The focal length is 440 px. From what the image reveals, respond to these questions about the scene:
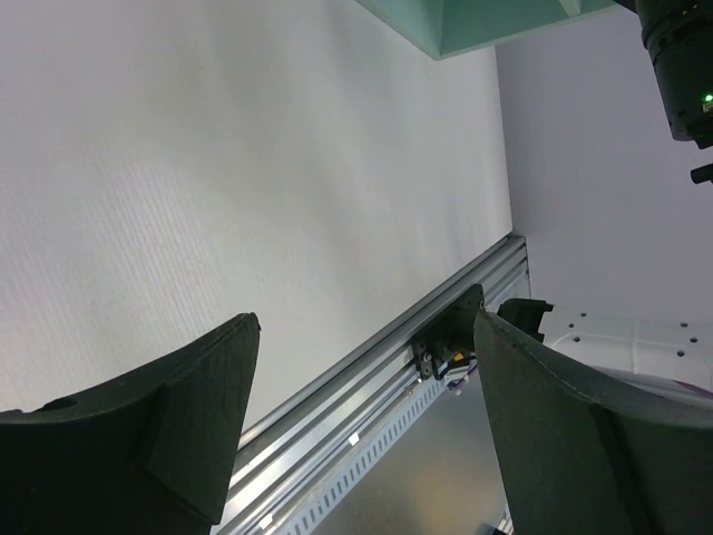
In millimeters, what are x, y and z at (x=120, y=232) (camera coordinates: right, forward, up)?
(-173, 310, 26)

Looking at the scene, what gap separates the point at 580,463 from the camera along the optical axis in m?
0.073

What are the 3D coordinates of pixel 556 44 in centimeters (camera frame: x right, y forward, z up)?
(31.6, 70.1, 36.5)

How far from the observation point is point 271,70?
0.397 m

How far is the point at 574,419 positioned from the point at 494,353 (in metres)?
0.048

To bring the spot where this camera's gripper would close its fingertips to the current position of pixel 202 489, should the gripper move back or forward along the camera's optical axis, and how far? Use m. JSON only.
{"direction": "back", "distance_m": 0.050}

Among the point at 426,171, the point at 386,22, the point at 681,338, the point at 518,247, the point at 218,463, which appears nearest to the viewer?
the point at 218,463

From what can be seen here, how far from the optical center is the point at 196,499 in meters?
0.097

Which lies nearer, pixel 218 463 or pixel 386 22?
pixel 218 463

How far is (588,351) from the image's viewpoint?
1.665ft

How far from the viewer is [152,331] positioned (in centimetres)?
33.2

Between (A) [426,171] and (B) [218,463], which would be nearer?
(B) [218,463]

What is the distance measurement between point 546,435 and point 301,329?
37.5 cm

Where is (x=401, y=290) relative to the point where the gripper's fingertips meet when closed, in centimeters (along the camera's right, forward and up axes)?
(5.1, 42.7, -1.0)

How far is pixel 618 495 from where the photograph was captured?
63 millimetres

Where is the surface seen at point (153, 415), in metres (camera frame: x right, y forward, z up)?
(-0.037, 0.077, -0.026)

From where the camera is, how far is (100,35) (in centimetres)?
29.1

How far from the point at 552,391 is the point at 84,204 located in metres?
0.313

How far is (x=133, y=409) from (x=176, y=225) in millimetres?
296

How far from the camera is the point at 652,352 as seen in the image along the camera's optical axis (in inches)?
18.28

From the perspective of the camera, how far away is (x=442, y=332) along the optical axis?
0.638 metres

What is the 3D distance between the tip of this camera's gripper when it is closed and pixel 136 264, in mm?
241

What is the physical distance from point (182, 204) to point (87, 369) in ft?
0.450

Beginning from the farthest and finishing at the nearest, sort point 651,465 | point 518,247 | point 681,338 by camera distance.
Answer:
point 518,247
point 681,338
point 651,465

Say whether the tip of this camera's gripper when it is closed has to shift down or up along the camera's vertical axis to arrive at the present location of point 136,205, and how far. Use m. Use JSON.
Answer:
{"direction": "up", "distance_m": 0.065}

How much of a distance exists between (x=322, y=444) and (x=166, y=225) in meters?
0.291

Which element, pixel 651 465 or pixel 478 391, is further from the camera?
pixel 478 391
